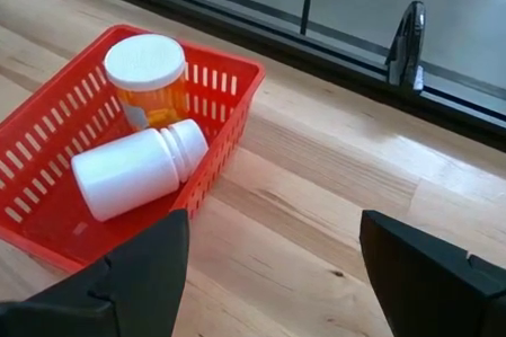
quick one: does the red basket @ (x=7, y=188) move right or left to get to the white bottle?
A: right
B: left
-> A: right
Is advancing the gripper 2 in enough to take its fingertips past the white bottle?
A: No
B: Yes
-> A: No
